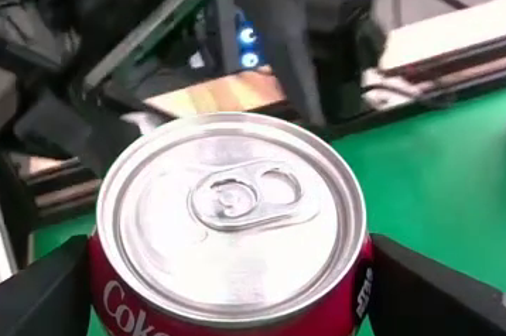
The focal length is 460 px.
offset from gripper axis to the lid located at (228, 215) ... 3 millimeters left, 17 millimeters up
